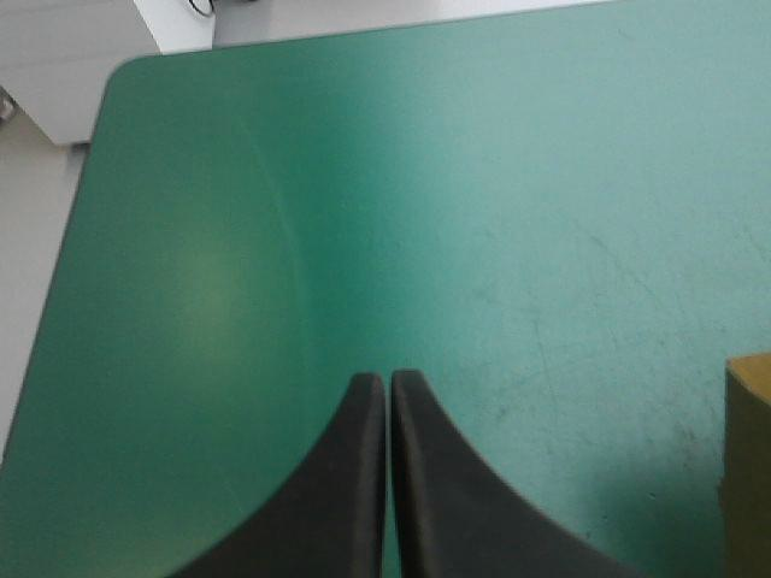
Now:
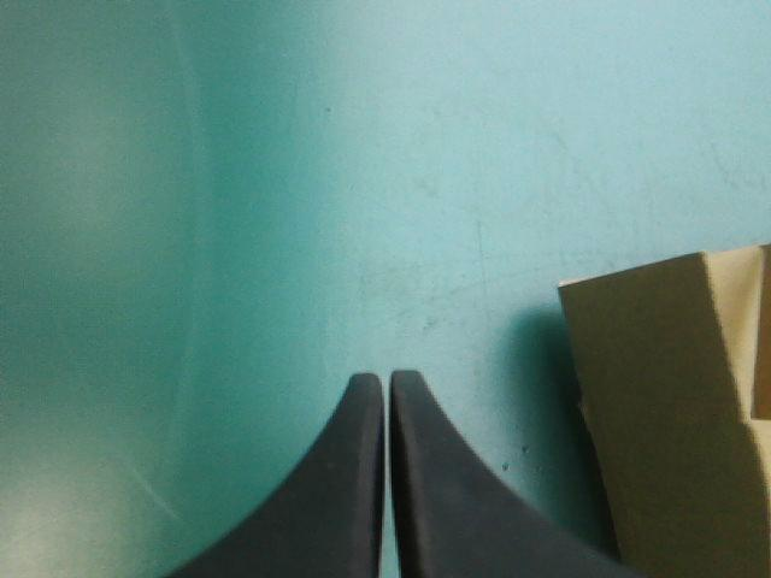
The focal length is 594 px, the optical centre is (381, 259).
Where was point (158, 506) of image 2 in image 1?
out of view
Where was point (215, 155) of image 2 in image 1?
[313, 291]
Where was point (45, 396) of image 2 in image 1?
[196, 496]
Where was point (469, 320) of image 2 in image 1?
[537, 407]
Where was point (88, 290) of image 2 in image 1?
[225, 408]
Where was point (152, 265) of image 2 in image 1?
[271, 383]
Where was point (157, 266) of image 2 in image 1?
[275, 384]
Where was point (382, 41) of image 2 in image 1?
[437, 185]
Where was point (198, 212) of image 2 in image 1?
[303, 337]
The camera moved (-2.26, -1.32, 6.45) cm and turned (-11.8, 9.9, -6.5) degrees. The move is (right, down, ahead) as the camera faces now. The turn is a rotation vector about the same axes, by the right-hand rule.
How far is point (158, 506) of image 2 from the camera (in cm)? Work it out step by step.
Match in image 1: out of view, so can't triangulate
Depth ~ 27.3 cm
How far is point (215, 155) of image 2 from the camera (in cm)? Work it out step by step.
Match in image 1: (313, 291)
Lens distortion: small
With the camera's turn undone = (313, 291) rotated by (11.8, -9.9, 6.5) degrees = (208, 152)
Shift in x = 208 - 215 = -7 px, too small to triangulate
Depth ~ 31.7 cm
